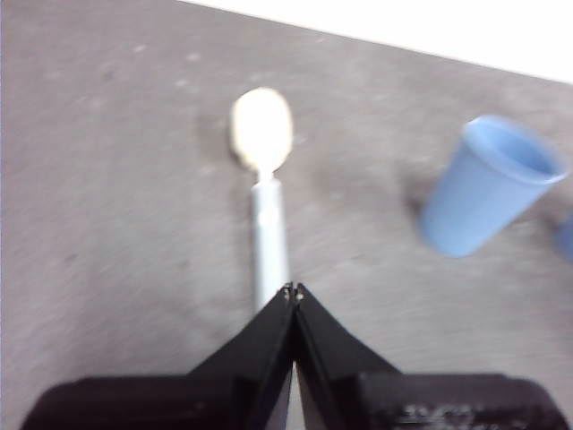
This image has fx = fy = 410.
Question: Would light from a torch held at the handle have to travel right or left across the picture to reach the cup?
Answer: right

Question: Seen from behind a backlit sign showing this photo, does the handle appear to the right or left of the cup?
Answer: right

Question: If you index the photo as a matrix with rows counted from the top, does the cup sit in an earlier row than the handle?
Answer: yes

